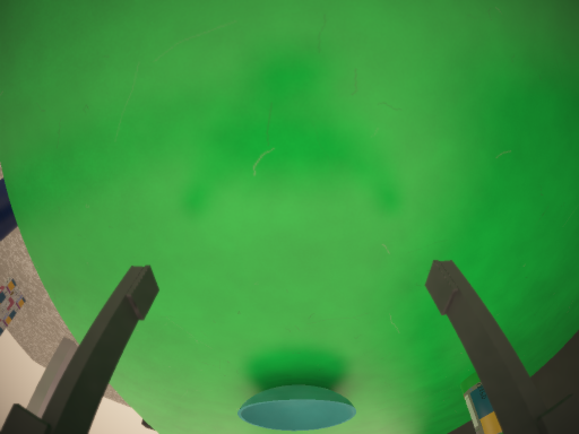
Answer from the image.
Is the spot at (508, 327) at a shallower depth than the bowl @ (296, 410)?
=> yes
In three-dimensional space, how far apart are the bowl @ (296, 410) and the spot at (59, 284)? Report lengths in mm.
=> 254 millimetres
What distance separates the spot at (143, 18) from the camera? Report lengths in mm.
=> 71 millimetres or so.
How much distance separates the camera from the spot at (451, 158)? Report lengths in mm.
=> Maybe 100 millimetres.
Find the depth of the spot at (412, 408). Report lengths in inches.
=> Depth: 10.4 inches.
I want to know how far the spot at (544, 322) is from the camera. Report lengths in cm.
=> Its depth is about 18.3 centimetres.
